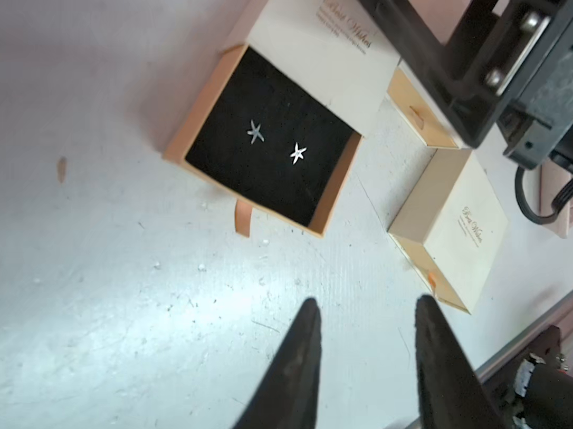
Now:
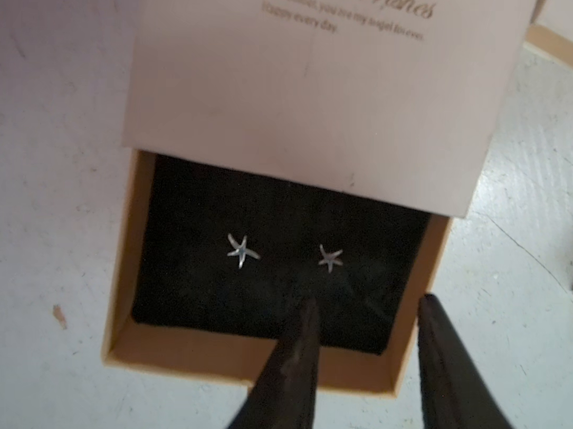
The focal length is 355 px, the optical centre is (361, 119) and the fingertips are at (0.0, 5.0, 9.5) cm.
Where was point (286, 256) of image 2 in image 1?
[275, 145]
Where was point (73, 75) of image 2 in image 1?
[165, 3]
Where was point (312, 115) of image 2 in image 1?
[322, 66]
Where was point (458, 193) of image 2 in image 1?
[367, 127]
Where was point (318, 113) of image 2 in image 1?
[324, 66]
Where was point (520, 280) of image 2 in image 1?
[365, 219]
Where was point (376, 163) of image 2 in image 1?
[340, 100]
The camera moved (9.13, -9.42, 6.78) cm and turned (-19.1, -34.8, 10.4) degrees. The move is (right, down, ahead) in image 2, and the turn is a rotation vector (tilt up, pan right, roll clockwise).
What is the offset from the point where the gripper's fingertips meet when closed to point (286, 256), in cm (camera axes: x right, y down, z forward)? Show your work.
In image 1: (275, 145)
Lens distortion: small
With the camera's turn undone = (275, 145) rotated by (19.1, 34.8, -10.4) degrees = (495, 15)
Parallax in y = 15 − 256 = -241 px
Pixels from centre = 15 − 119 = -104 px
Depth = (focal length × move down − pixels from centre × move ahead) / parallax = (355 × (-9.42) − (-104) × 6.78) / (-241) = (-3344.1 − (-705.12)) / (-241) = -2638.98 / (-241) = 11.0 cm
Right of the camera ≈ -2.4 cm
Down from the camera ≈ 4.0 cm
From the fingertips = (right, down, depth) − fingertips = (-2.4, 4.0, 11.0) − (0.0, 5.0, 9.5) = (-2.4, -1.0, 1.5) cm
Would the fingertips close on that exact spot? no
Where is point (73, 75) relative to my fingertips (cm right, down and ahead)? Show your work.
In image 1: (165, 3)
Lens distortion: small
With the camera's turn undone = (165, 3) rotated by (19.1, 34.8, -10.4) degrees = (360, -100)
Parallax in x = 360 − 73 = 287 px
Pixels from centre = 360 − 361 = -1 px
Depth = (focal length × move right − pixels from centre × move ahead) / parallax = (355 × 9.13 − (-1) × 6.78) / 287 = (3241.15 − (-6.78)) / 287 = 3247.93 / 287 = 11.3 cm
Right of the camera = (x − centre x) × depth / focal length = (73 − 361) × 11.3 / 355 = -9.2 cm
Down from the camera = (y − centre y) × depth / focal length = (75 − 119) × 11.3 / 355 = -1.4 cm
From the fingertips = (right, down, depth) − fingertips = (-9.2, -1.4, 11.3) − (0.0, 5.0, 9.5) = (-9.2, -6.4, 1.8) cm
Would the fingertips close on that exact spot? no
